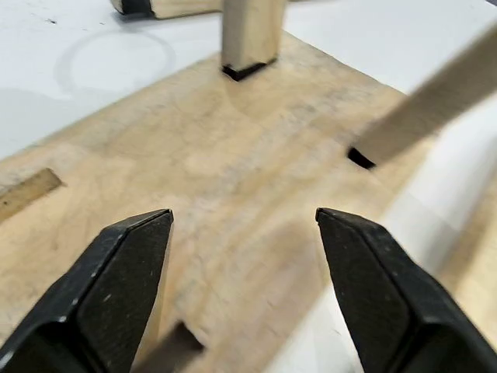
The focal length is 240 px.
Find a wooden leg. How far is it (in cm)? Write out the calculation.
Position in the image: (420, 114)
Edge pixels: (419, 88), (447, 122)
Span in the image = √((447 - 419)² + (122 - 88)²) = 44 px
True span ≈ 1.9 cm
Distance from the camera = focal length · true span / span in the image = 240 · 1.9 / 44 = 10.4 cm
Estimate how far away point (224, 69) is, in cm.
17.4
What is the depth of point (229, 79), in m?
0.172
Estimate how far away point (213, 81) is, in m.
0.170
